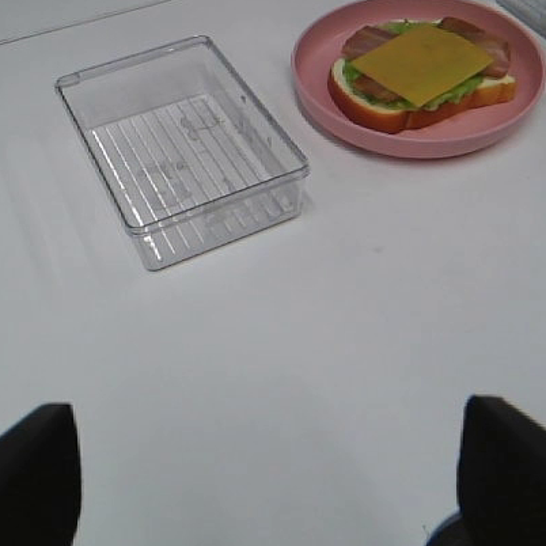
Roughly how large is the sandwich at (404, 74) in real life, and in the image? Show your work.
Actual size ≈ 15.4 cm
Edge pixels: (329, 88), (510, 56)
Apparent size = √((510 − 329)² + (88 − 56)²) = 184 px
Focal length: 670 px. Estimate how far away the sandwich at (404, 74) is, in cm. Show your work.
Depth = focal length × actual size ÷ apparent size = 670 × 15.4 ÷ 184 = 56.1 cm
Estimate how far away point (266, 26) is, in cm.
66.3
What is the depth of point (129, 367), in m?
0.417
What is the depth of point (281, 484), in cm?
36.5
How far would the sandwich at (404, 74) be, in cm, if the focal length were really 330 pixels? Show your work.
Depth = focal length × actual size ÷ apparent size = 330 × 15.4 ÷ 184 = 27.6 cm
